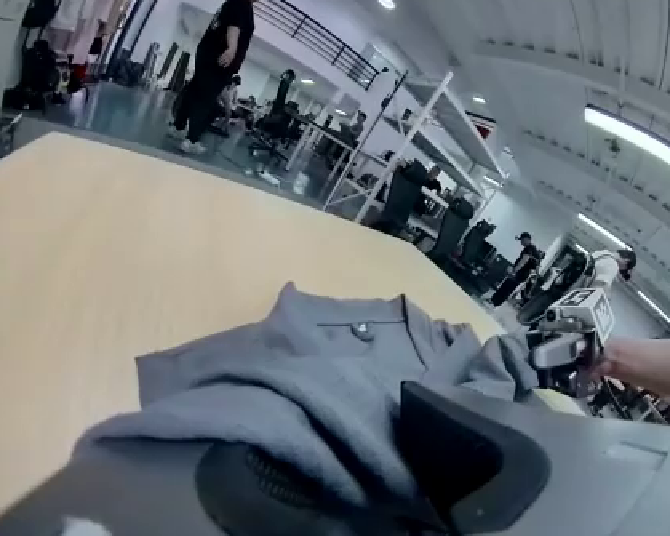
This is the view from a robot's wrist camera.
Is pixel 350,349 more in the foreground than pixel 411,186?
Yes.
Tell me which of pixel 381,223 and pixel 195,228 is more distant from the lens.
Pixel 381,223.
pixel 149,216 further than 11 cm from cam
Yes.
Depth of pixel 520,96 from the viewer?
226.4 cm.
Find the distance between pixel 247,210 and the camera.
39.3 cm.
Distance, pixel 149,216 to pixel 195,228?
5.7 cm.
